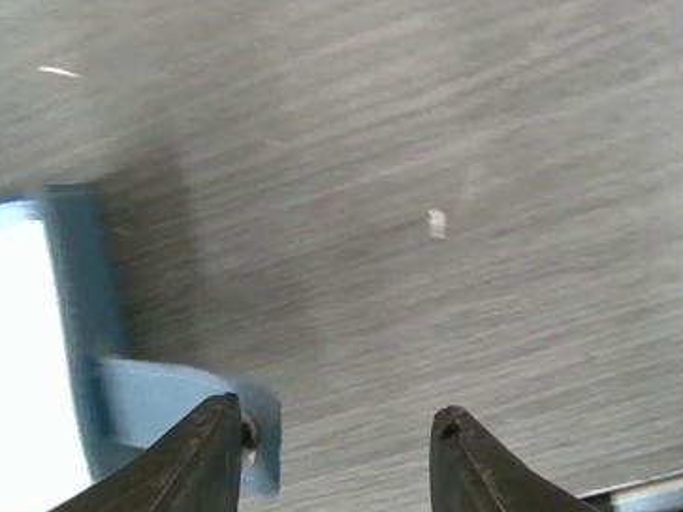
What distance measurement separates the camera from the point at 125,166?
0.835 ft

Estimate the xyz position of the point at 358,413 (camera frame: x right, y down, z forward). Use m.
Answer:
(0.005, 0.050, 0.255)

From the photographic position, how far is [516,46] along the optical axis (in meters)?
0.23

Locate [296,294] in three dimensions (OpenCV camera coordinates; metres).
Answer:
(-0.014, 0.012, 0.252)

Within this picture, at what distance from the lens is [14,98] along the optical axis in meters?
0.26

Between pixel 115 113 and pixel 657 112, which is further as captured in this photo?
pixel 115 113

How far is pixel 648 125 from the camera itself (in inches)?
9.05

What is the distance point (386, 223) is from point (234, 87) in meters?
0.06

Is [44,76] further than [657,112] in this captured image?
Yes

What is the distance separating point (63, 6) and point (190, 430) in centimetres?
17.1

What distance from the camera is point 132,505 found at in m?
0.09

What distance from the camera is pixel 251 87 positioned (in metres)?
0.24

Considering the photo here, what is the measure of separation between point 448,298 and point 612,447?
0.07 metres

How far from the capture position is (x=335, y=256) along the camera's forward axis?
24.9cm

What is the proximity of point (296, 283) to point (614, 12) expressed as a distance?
11.8 cm

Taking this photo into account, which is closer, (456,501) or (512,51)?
(456,501)

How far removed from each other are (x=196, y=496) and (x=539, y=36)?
17.3cm

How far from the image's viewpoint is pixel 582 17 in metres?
0.23

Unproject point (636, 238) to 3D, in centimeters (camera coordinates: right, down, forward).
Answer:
(8.5, -0.5, 23.4)

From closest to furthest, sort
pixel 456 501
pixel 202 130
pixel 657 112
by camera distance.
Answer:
pixel 456 501, pixel 657 112, pixel 202 130

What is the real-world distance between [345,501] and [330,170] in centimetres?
10.6

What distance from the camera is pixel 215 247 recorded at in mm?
254

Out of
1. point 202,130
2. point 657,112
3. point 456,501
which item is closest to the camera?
point 456,501
